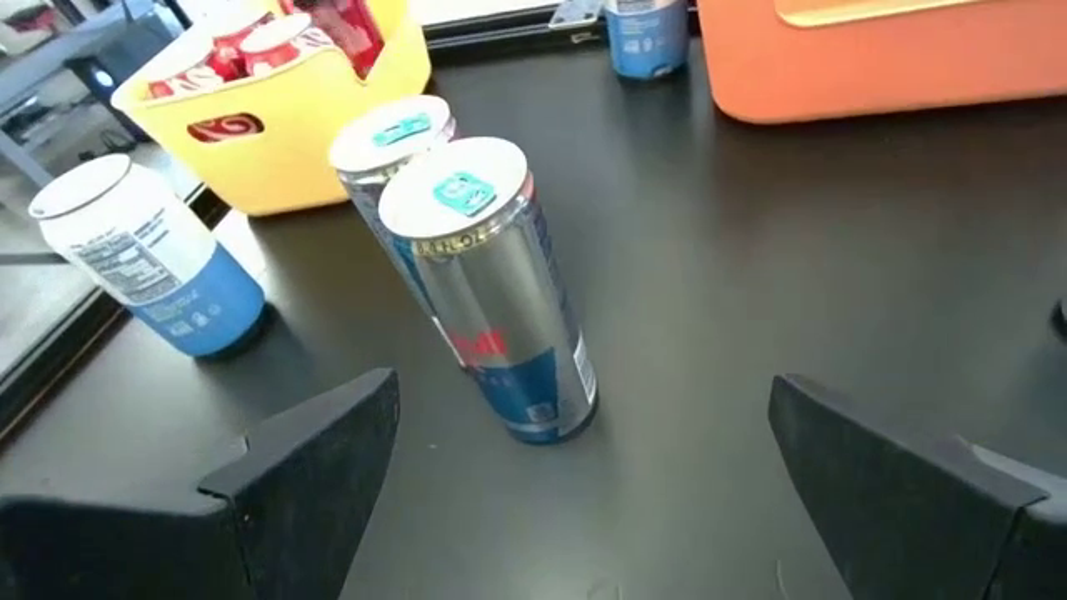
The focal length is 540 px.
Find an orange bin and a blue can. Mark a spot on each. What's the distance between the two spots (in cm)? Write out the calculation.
Orange bin: at (882, 60), depth ~ 31.8 cm
Blue can: at (150, 259), depth ~ 30.2 cm
Gap in the image plane ~ 44.1 cm
Depth gap = 31.8 - 30.2 = 1.6 cm
Distance = sqrt(gap in the image plane**2 + depth gap**2) = sqrt(44.1**2 + 1.6**2) = 44.1 cm
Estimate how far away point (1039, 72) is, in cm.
30.4
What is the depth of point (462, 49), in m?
0.58
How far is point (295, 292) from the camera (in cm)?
38.8
